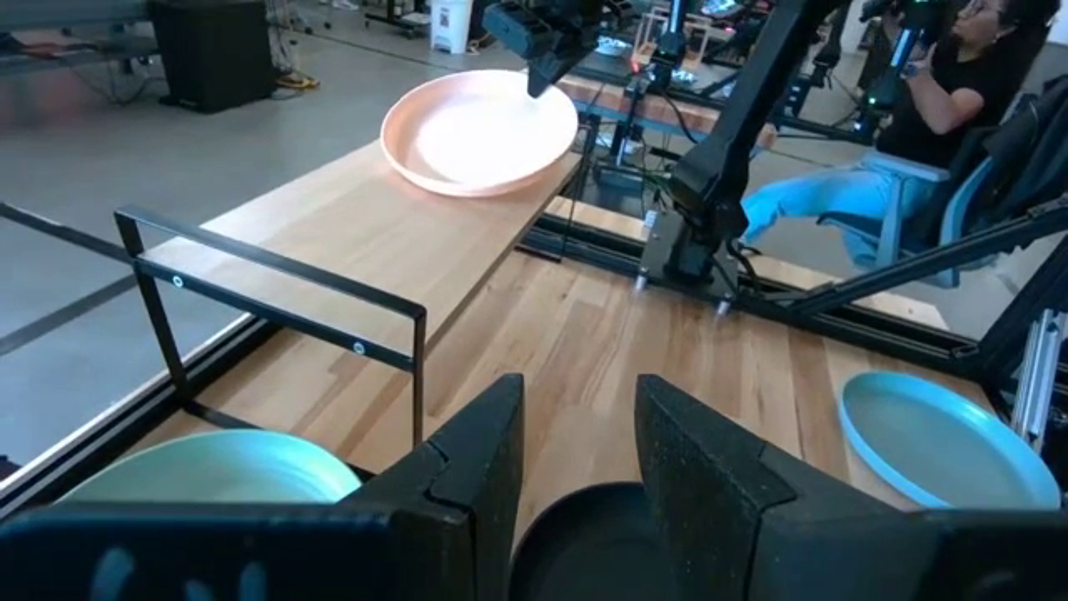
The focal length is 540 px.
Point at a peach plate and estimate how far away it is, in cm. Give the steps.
Position in the image: (476, 136)
Opposite edges: (381, 133), (574, 133)
Size in the image = 574 - 381 = 193 px
Physical size: about 18.7 cm
Distance from the camera = focal length * physical size / size in the image = 540 * 18.7 / 193 = 52.3 cm
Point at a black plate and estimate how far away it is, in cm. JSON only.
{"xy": [591, 556], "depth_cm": 37.4}
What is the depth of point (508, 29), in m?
0.44
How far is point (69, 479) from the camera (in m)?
0.36
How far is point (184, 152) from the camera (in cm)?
284.6
